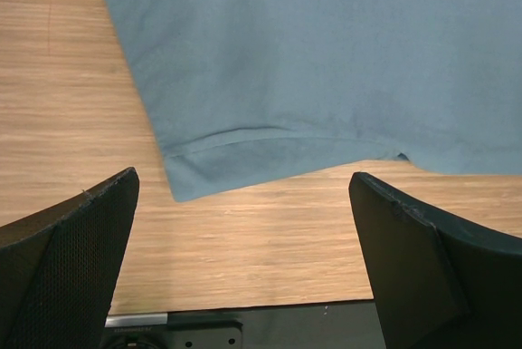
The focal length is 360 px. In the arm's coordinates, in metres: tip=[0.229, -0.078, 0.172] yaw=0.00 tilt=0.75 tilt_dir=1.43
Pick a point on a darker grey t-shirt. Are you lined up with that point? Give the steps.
Darker grey t-shirt: at (295, 43)
Going straight down, the gripper lands at: (224, 129)
Offset right in the picture ≈ 0.061 m
Offset up in the picture ≈ 0.073 m
Picture right, in the arm's axes = (cos(yaw), sin(yaw)) = (cos(0.00), sin(0.00)) = (1.000, 0.000)
Picture up, in the arm's axes = (-sin(yaw), cos(yaw)) = (0.000, 1.000)
Move = offset right · picture right + offset up · picture up = 0.061 · (1.000, 0.000) + 0.073 · (0.000, 1.000) = (0.061, 0.073) m
New position = tip + move = (0.229, -0.078) + (0.061, 0.073) = (0.290, -0.005) m
Distance to move = √(0.061² + 0.073²) = 0.095 m
Lined up (within 0.02 m)? 0.095 ≥ 0.02, so no
